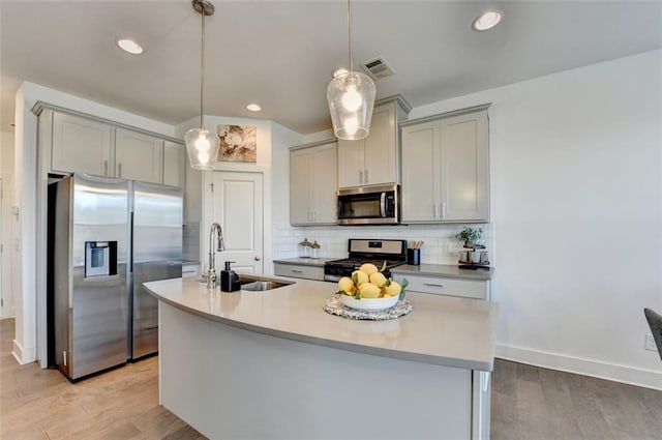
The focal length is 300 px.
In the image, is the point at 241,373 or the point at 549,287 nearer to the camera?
the point at 241,373

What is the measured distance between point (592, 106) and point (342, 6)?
232 centimetres

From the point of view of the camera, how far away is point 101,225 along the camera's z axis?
8.87 ft

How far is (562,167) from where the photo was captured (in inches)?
107

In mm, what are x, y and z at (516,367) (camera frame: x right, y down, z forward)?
(1680, 1329, 2742)

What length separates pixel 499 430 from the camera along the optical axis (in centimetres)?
190

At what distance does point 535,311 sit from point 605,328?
49 centimetres

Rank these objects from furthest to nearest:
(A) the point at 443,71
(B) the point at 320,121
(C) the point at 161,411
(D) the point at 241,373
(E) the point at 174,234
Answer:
1. (B) the point at 320,121
2. (E) the point at 174,234
3. (A) the point at 443,71
4. (C) the point at 161,411
5. (D) the point at 241,373

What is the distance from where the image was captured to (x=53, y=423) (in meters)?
1.99

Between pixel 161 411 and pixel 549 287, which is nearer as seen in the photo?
pixel 161 411

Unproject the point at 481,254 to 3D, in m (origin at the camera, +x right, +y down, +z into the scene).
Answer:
(1.48, 0.34, 2.98)

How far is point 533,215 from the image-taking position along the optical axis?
2820 millimetres

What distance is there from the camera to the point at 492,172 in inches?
118

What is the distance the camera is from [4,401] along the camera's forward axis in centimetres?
224

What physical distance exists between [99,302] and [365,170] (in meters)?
2.83

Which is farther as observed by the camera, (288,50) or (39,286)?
(39,286)

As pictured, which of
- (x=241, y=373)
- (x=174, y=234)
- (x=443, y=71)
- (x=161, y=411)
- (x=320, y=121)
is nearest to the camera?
(x=241, y=373)

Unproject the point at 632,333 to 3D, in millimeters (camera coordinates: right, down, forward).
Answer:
(2440, 921, 2453)

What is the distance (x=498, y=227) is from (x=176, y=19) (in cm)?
316

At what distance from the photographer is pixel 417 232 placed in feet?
11.2

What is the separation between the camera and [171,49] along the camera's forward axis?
232cm

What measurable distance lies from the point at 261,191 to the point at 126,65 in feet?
5.82

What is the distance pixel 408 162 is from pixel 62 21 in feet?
9.56
